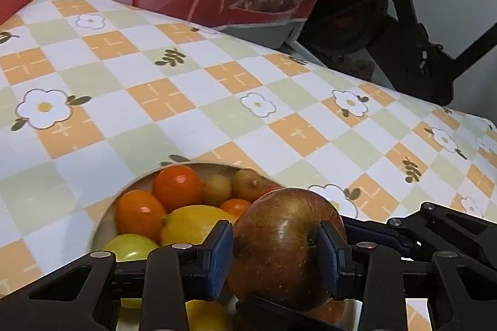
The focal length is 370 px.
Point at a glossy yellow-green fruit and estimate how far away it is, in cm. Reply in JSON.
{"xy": [127, 246], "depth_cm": 20.2}
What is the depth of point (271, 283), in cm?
14.6
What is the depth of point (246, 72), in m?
0.466
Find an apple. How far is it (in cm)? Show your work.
Position in the image: (276, 266)
Endpoints: (274, 302), (298, 188)
Span in pixels = sqrt((298 - 274)^2 + (302 - 188)^2) = 116 px
Real span ≈ 5.0 cm
Depth = focal length * real span / span in pixels = 370 * 5.0 / 116 = 15.9 cm
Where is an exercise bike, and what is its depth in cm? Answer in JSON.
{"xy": [350, 18], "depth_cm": 139.9}
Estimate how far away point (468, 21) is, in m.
1.329
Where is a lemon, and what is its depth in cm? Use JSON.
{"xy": [187, 224], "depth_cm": 21.8}
